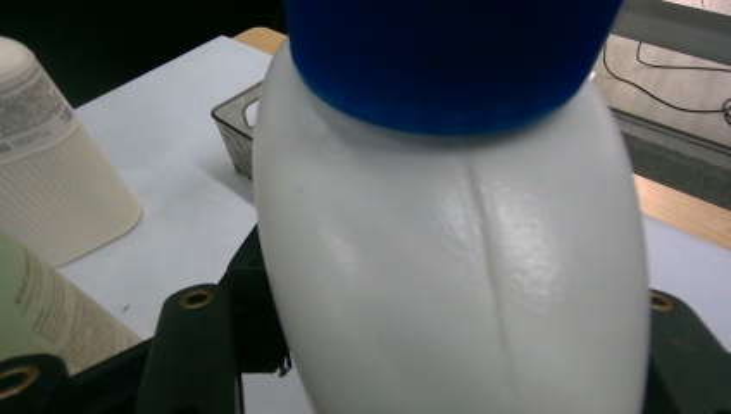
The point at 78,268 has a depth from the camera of 33.7 centimetres.
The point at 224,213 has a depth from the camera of 37.5 centimetres.
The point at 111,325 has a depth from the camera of 20.4 centimetres.
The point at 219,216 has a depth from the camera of 37.2 centimetres.
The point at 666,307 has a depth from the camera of 7.4 centimetres.
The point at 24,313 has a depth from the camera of 14.9 centimetres.
